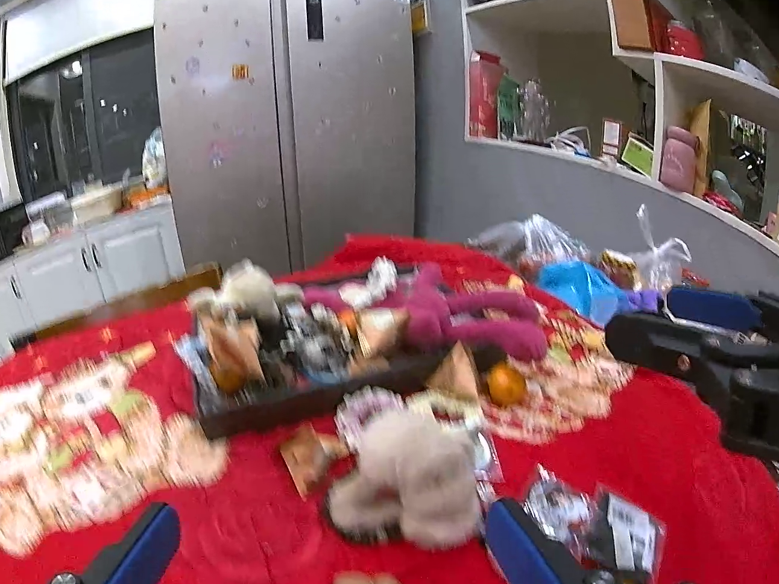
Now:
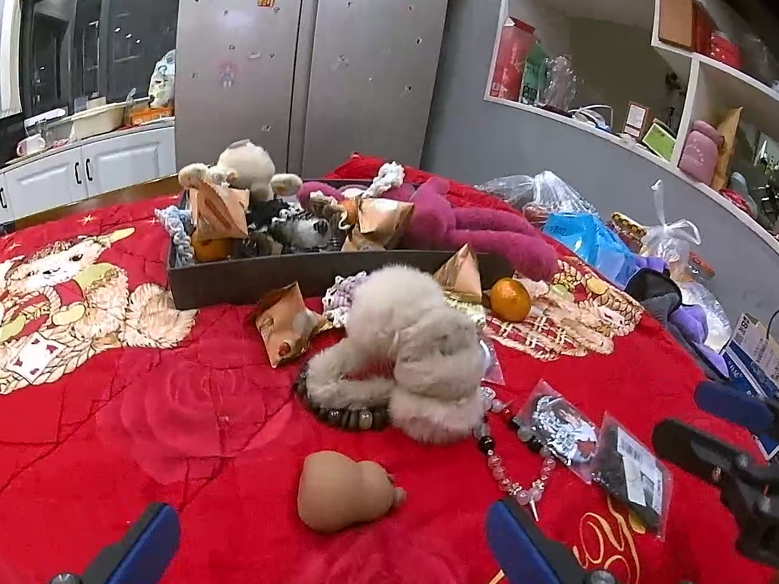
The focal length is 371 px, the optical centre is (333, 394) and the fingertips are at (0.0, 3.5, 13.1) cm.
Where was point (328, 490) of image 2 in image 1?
out of view
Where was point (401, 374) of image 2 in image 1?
[405, 505]
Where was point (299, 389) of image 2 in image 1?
[325, 515]
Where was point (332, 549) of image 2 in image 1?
out of view
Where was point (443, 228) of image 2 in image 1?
[437, 330]
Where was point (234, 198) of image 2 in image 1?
[245, 338]
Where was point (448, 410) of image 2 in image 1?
[447, 525]
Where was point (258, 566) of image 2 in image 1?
out of view
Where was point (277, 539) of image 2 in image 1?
out of view
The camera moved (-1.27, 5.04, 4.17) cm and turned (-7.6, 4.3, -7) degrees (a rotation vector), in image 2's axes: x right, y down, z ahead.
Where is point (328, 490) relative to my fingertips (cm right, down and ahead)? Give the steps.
Match in image 1: out of view, so can't triangulate
Depth ≈ 14.4 cm
Right of the camera = (x - centre x) × depth / focal length = (328 - 333) × 14.4 / 371 = -0.2 cm
Down from the camera = (y - centre y) × depth / focal length = (490 - 394) × 14.4 / 371 = 3.7 cm
From the fingertips = (right, down, depth) - fingertips = (-0.2, 3.7, 14.4) - (0.0, 3.5, 13.1) = (-0.2, 0.2, 1.3) cm
Would closing now pinch that exact spot? maybe
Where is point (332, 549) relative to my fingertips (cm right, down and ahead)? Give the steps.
Match in image 1: out of view, so can't triangulate
Depth ≈ 14.8 cm
Right of the camera ≈ -0.1 cm
Down from the camera ≈ 6.6 cm
From the fingertips = (right, down, depth) - fingertips = (-0.1, 6.6, 14.8) - (0.0, 3.5, 13.1) = (-0.1, 3.1, 1.7) cm
Would closing now pinch that exact spot? no
